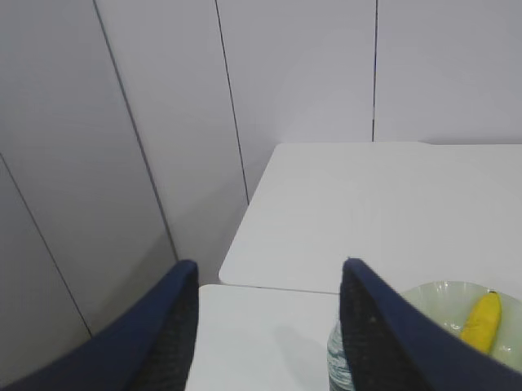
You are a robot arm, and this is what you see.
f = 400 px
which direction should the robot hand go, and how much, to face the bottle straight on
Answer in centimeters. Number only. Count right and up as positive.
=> +8.2, -28.3
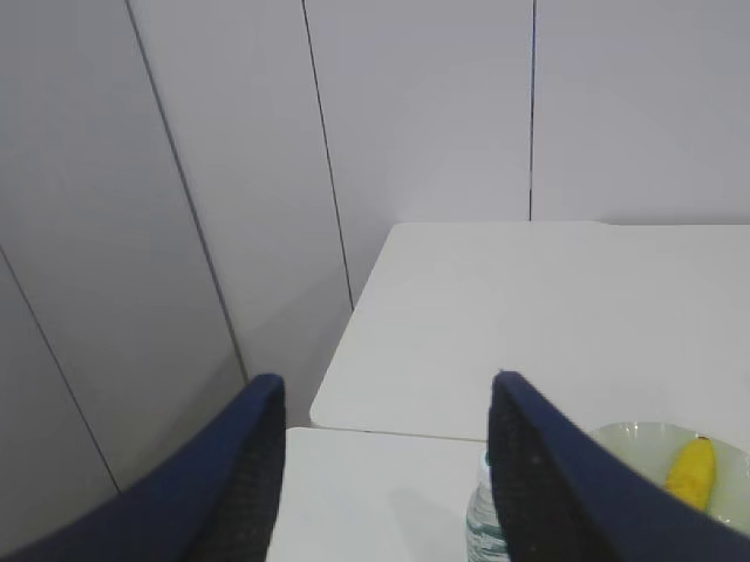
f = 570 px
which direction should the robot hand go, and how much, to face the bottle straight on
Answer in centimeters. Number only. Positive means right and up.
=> +7.8, -27.5
